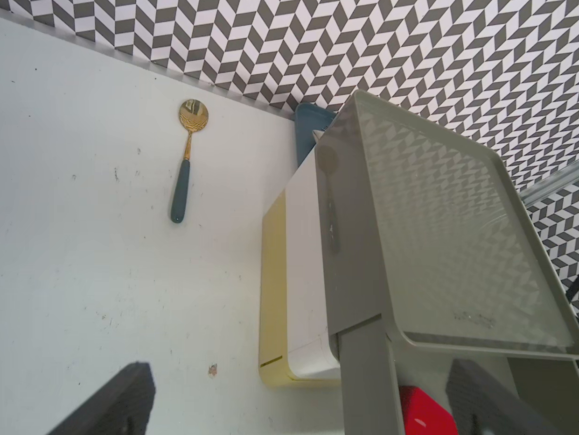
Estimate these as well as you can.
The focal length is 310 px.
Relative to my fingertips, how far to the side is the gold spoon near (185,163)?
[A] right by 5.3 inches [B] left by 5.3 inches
B

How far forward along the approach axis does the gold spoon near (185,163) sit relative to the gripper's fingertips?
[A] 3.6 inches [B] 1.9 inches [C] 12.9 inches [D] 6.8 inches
C

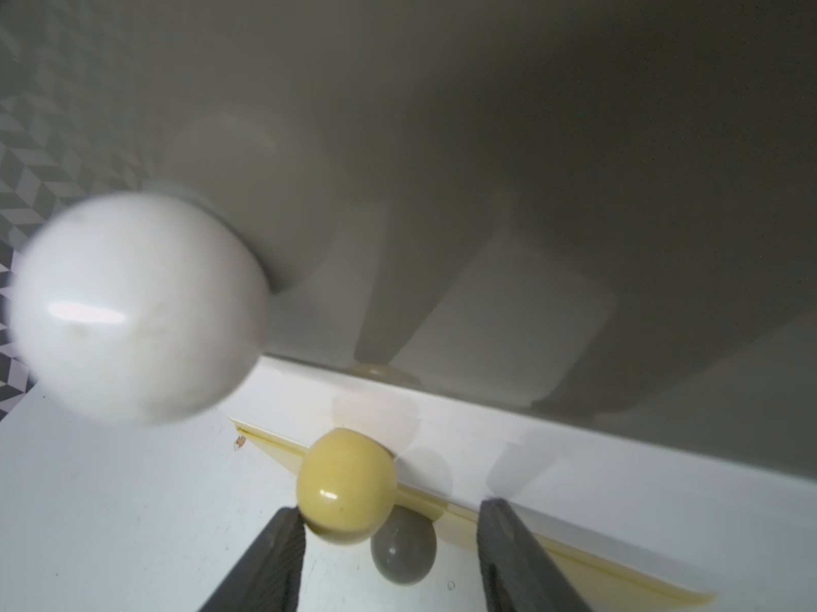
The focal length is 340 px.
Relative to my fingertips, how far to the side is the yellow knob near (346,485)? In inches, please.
Left by 0.5 inches.

